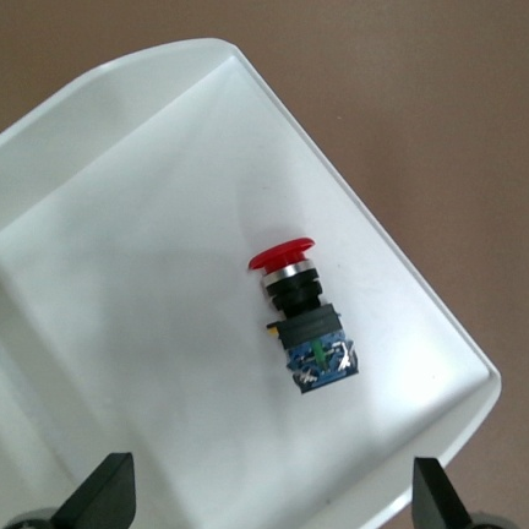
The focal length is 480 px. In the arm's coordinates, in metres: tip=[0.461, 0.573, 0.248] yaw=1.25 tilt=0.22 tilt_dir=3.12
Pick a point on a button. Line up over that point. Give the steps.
Button: pixel (304, 322)
Where the gripper would land: (301, 416)
Gap right in the picture ≈ 0.004 m
Gap up in the picture ≈ 0.053 m
Picture right, in the arm's axes = (cos(yaw), sin(yaw)) = (cos(1.25), sin(1.25)) = (0.315, 0.949)
Picture up, in the arm's axes = (-sin(yaw), cos(yaw)) = (-0.949, 0.315)
Move = gap right · picture right + gap up · picture up = 0.004 · (0.315, 0.949) + 0.053 · (-0.949, 0.315) = (-0.049, 0.020) m
Target = tip + move = (0.461, 0.573) + (-0.049, 0.020) = (0.412, 0.593) m
Distance to move = √((-0.049)² + 0.020²) = 0.053 m
Lined up already (within 0.02 m)? 0.053 ≥ 0.02, so no
